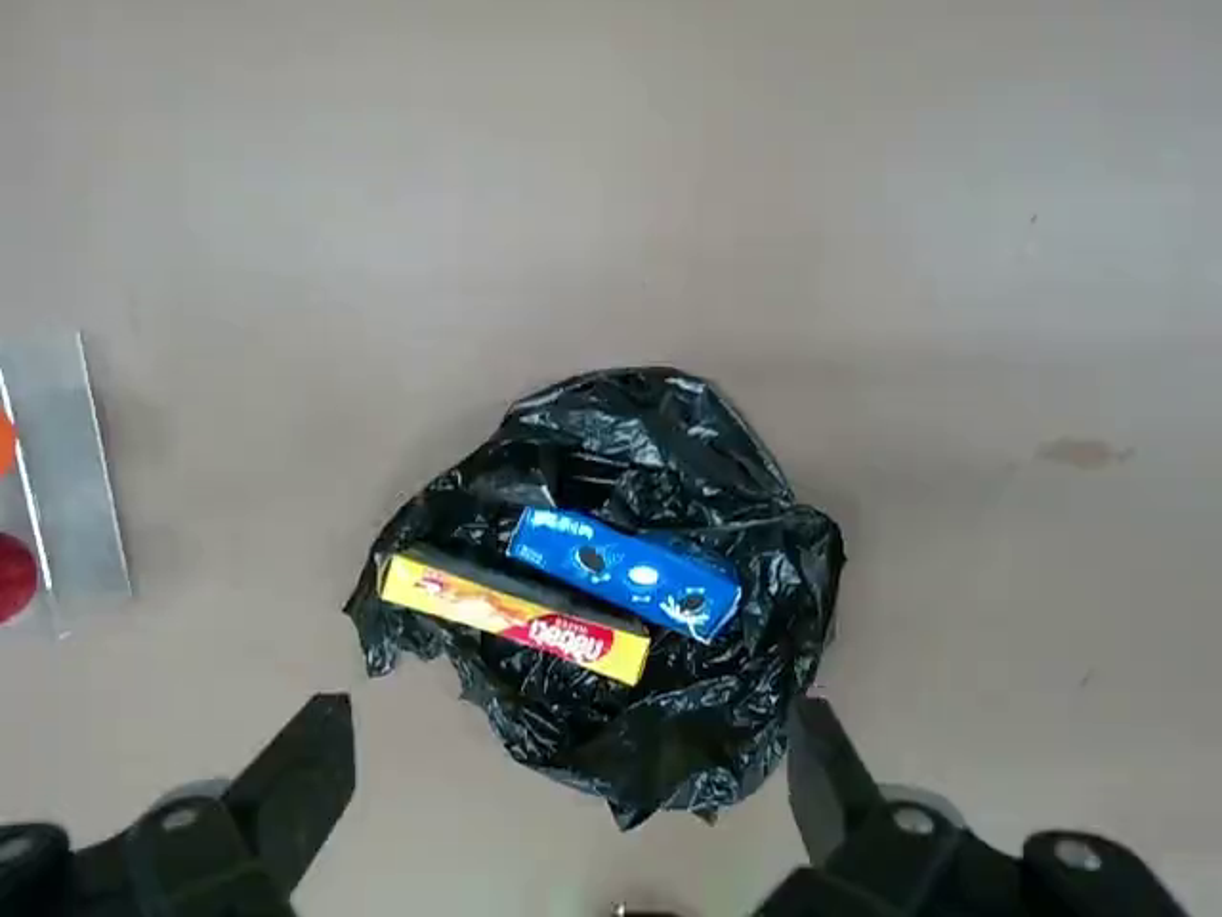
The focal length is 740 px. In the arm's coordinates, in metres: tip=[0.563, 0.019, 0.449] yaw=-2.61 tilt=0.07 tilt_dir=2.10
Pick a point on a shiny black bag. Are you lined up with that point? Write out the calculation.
Shiny black bag: at (642, 449)
Where the gripper would land: (611, 437)
Error right in the image ≈ 0.021 m
Error up in the image ≈ -0.009 m
Image right, in the arm's axes = (cos(yaw), sin(yaw)) = (cos(-2.61), sin(-2.61)) = (-0.862, -0.507)
Image up, in the arm's axes = (-sin(yaw), cos(yaw)) = (0.507, -0.862)
Move = error right × image right + error up × image up = 0.021 × (-0.862, -0.507) + (-0.009) × (0.507, -0.862) = (-0.023, -0.003) m
Goal = tip + move = (0.563, 0.019) + (-0.023, -0.003) = (0.540, 0.016) m
Distance to move = √((-0.023)² + (-0.003)²) = 0.023 m
Lined up (within 0.02 m)? 0.023 ≥ 0.02, so no
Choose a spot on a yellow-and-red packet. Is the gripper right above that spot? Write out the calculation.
Yellow-and-red packet: at (604, 644)
Where the gripper would land: (611, 437)
Error right in the image ≈ -0.006 m
Error up in the image ≈ -0.154 m
Image right, in the arm's axes = (cos(yaw), sin(yaw)) = (cos(-2.61), sin(-2.61)) = (-0.862, -0.507)
Image up, in the arm's axes = (-sin(yaw), cos(yaw)) = (0.507, -0.862)
Move = error right × image right + error up × image up = -0.006 × (-0.862, -0.507) + (-0.154) × (0.507, -0.862) = (-0.073, 0.136) m
Goal = tip + move = (0.563, 0.019) + (-0.073, 0.136) = (0.490, 0.155) m
Distance to move = √((-0.073)² + 0.136²) = 0.154 m
Lined up (within 0.02 m)? 0.154 ≥ 0.02, so no
